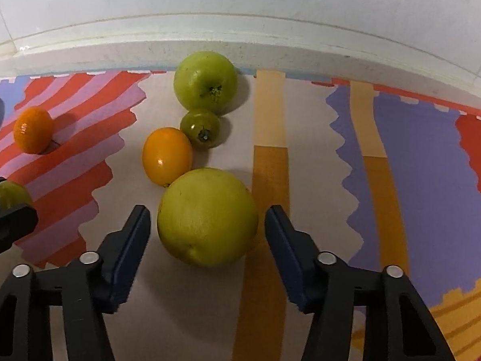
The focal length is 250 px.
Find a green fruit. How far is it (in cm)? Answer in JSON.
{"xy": [207, 214], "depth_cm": 10.0}
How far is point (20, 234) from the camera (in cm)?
10.1
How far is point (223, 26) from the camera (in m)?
0.20
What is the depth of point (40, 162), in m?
0.18
